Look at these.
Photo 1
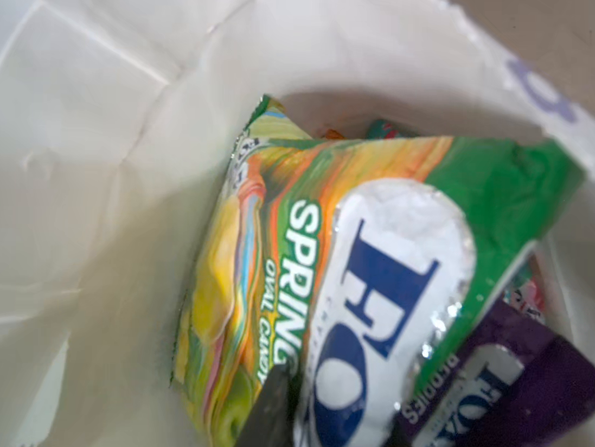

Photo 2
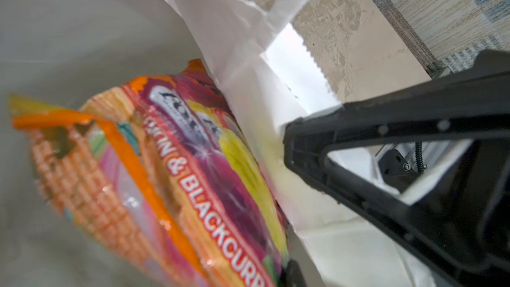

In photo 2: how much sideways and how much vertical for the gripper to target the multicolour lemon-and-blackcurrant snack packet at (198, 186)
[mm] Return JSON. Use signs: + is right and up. {"right_mm": -19, "up_mm": 45}
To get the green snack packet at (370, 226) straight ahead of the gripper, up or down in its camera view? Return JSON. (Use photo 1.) {"estimate": "up"}
